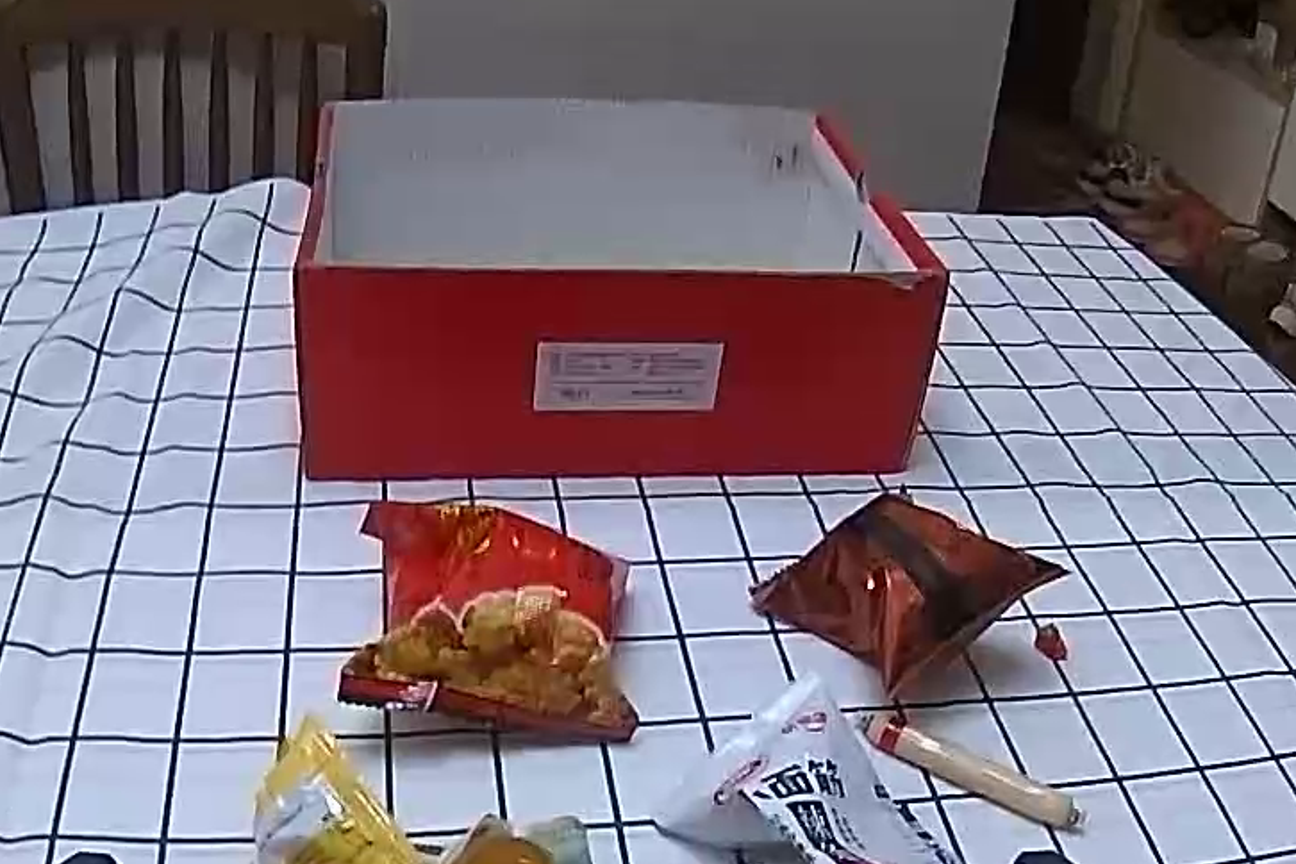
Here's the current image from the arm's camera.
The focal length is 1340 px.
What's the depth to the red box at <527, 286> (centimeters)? It's roughly 53.3 centimeters from the lens.
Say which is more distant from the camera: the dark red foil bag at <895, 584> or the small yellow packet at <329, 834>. The dark red foil bag.
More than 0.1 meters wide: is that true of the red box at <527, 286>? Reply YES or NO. YES.
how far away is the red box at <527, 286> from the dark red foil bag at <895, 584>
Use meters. Roughly 0.189 meters.
